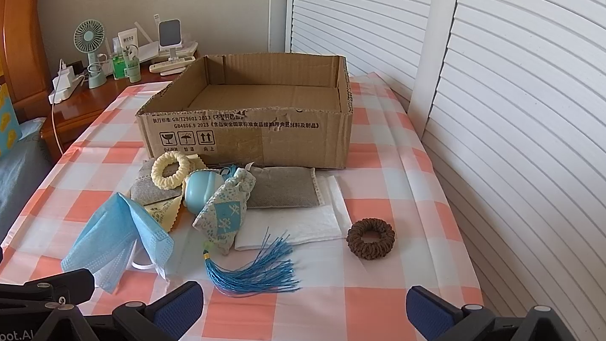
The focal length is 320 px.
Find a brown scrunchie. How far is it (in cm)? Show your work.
Pixel: (367, 250)
Endpoints: (348, 232), (393, 244)
Size in the image = sqrt((393 - 348)^2 + (244 - 232)^2) = 47 px
True size ≈ 4.3 cm
Depth = focal length * true size / size in the image = 320 * 4.3 / 47 = 29.3 cm
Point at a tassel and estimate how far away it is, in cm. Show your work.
Pixel: (268, 273)
Endpoints: (208, 274), (291, 261)
Size in the image = sqrt((291 - 208)^2 + (274 - 261)^2) = 84 px
True size ≈ 7.6 cm
Depth = focal length * true size / size in the image = 320 * 7.6 / 84 = 29.0 cm
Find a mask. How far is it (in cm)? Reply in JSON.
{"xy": [103, 247], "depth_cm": 24.5}
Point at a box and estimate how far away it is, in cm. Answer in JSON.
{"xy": [268, 109], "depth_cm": 32.2}
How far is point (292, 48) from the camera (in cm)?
104.5
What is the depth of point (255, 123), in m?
0.333
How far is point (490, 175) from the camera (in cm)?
39.7
